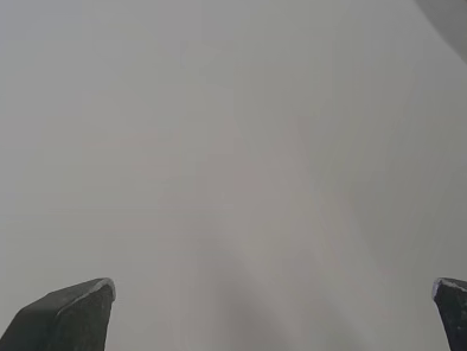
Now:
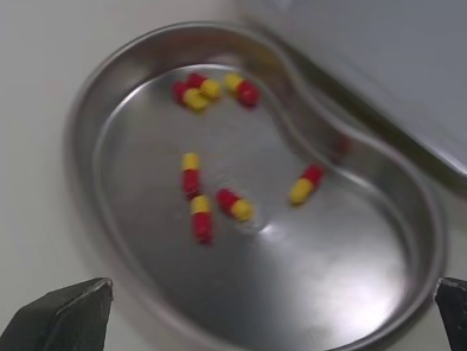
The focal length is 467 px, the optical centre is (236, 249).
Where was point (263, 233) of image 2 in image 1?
out of view
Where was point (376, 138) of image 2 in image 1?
out of view
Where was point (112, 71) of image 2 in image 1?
out of view
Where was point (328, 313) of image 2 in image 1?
out of view
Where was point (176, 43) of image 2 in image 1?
out of view
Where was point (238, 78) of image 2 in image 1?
out of view
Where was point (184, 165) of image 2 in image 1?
out of view
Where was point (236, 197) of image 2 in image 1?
out of view
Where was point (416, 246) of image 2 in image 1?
out of view
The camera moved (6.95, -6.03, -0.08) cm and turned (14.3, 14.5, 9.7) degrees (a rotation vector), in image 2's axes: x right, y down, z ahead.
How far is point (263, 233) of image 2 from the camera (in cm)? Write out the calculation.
In image 1: out of view, so can't triangulate
Estimated depth ~ 20.3 cm
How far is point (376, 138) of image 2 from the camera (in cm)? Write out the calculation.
In image 1: out of view, so can't triangulate
Estimated depth ~ 19.5 cm
